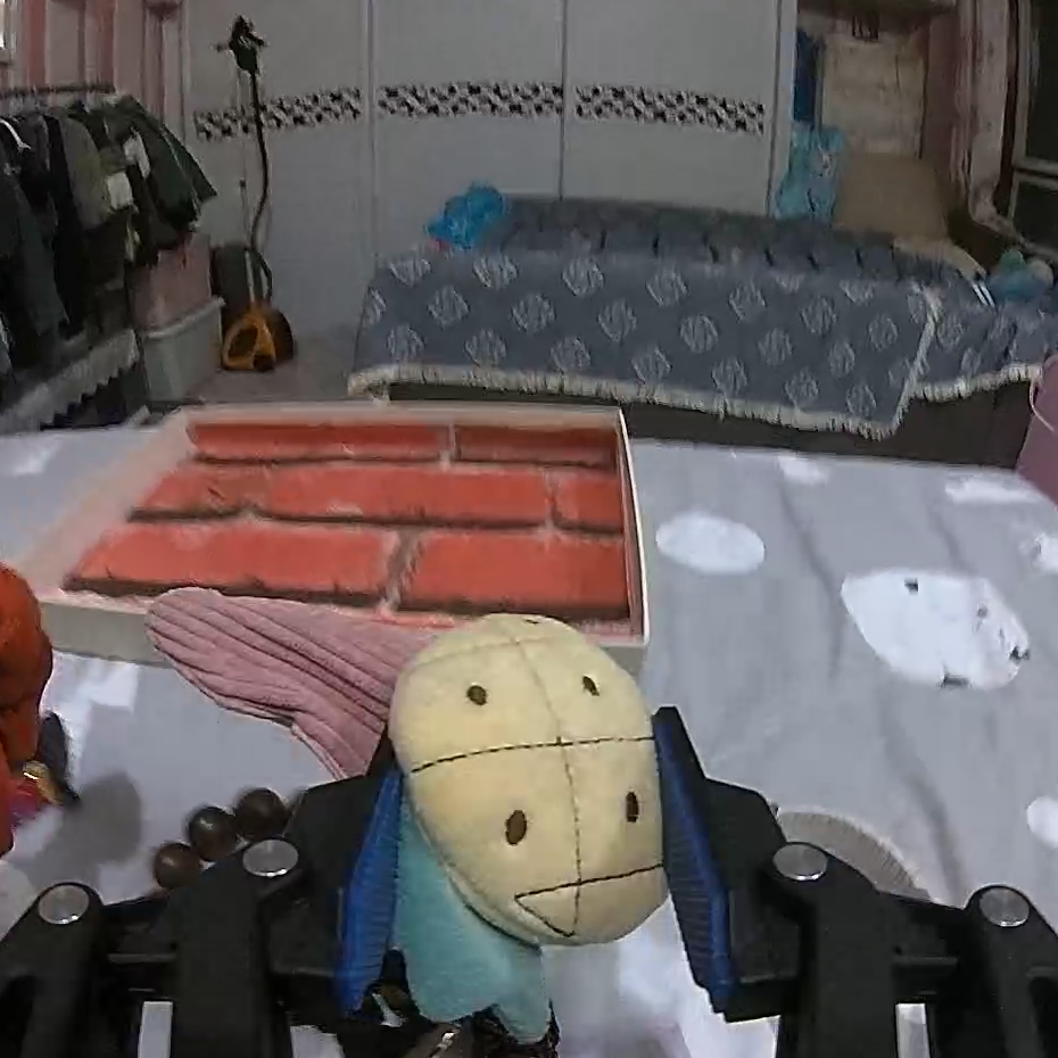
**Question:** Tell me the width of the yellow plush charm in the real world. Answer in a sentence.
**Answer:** It measures about 3.9 cm.

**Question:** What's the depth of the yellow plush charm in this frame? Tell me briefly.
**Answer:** 10.5 cm, roughly.

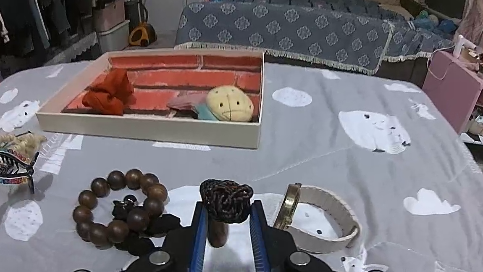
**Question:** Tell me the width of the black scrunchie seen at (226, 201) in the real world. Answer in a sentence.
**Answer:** It measures about 2.3 cm.

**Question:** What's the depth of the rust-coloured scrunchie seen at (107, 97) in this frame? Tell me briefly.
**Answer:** 32.3 cm, roughly.

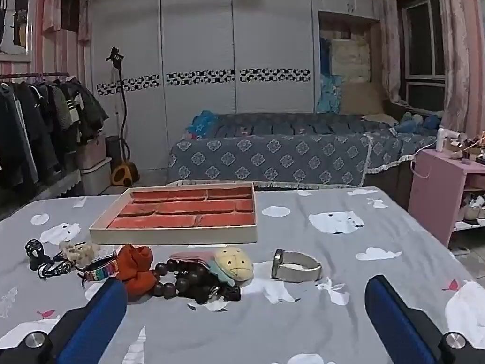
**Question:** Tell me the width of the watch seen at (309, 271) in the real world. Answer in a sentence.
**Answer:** It measures about 7.2 cm.

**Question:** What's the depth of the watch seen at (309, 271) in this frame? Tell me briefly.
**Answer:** 39.2 cm, roughly.

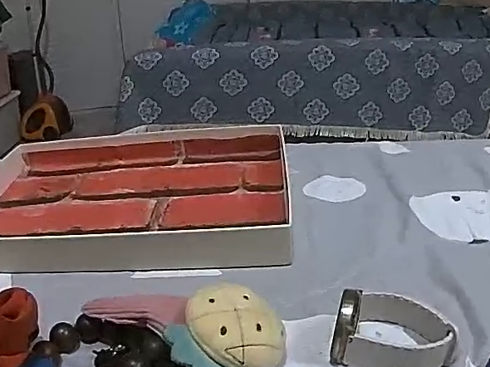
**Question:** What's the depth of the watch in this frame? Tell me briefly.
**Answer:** 27.6 cm, roughly.

